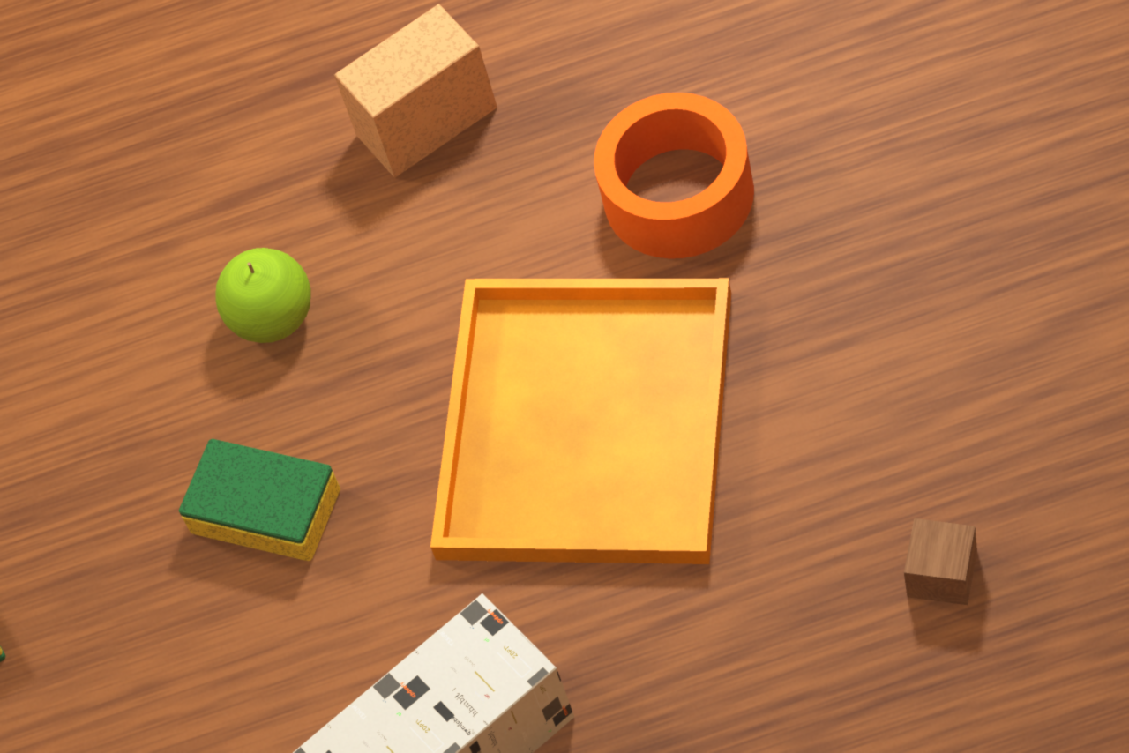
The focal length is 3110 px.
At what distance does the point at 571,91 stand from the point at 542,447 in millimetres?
289

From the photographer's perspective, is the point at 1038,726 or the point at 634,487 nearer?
the point at 1038,726

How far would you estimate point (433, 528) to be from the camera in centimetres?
200.3

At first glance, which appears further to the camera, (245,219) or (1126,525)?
(245,219)

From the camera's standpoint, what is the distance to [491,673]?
74.12 inches

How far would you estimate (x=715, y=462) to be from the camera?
6.583 ft

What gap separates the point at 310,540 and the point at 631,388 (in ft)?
0.767

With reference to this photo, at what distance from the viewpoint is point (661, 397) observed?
6.707ft

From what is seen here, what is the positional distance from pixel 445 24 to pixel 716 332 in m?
0.296

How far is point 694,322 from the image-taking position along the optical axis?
2070 millimetres

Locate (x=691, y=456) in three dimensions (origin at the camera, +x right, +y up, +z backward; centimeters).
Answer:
(8.2, -5.2, -201.8)

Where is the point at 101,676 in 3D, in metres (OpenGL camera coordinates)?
(-0.298, -0.194, -2.007)

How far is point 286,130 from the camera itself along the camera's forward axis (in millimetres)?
2209

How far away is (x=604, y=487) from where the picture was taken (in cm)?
201.7

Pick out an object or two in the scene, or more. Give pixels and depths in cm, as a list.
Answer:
- block (940, 561): 191.7 cm

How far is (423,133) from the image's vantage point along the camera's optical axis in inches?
84.92

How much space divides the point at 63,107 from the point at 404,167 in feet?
0.878

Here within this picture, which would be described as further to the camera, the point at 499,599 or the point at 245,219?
the point at 245,219
